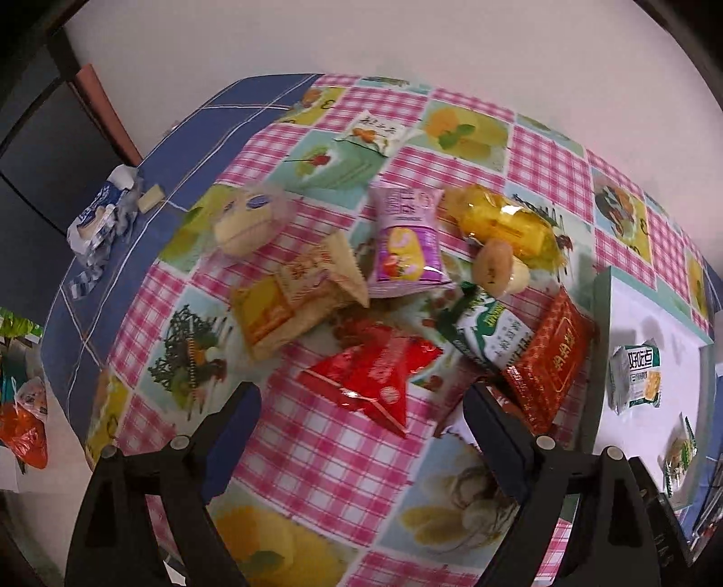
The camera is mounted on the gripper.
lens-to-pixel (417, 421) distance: 6.8 in
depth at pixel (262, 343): 6.8 in
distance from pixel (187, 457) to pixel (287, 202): 7.3 in
